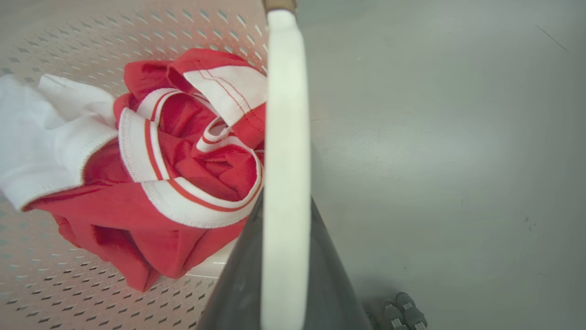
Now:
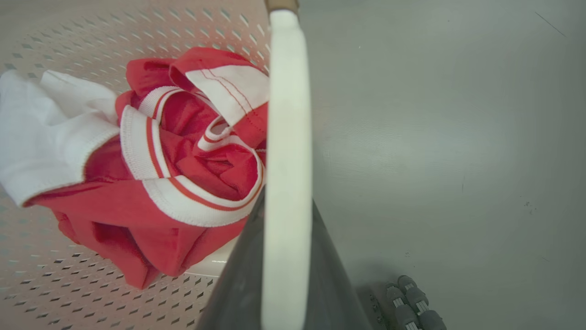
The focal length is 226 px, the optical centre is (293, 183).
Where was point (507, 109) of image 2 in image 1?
[506, 110]
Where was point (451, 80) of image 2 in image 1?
[450, 82]
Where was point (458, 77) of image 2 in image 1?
[456, 79]
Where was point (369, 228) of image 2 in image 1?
[370, 231]
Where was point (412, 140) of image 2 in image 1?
[411, 142]
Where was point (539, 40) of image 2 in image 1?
[537, 41]
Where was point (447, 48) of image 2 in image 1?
[445, 50]
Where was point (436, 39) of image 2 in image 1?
[434, 41]
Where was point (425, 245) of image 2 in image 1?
[425, 247]
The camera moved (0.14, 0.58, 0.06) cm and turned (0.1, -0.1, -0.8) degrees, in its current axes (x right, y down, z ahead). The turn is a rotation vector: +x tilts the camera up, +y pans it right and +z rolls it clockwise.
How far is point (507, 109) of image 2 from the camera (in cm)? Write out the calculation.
In image 1: (506, 110)
Lens distortion: too large to triangulate
Depth by eye ≈ 28.2 cm
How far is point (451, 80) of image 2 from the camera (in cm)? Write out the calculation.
In image 1: (450, 82)
Lens distortion: small
Without the rotation = (450, 82) rotated by (-0.1, 0.1, 0.8) degrees = (452, 85)
Disparity in y = 85 - 80 = 5 px, too small to triangulate
Depth by eye ≈ 29.0 cm
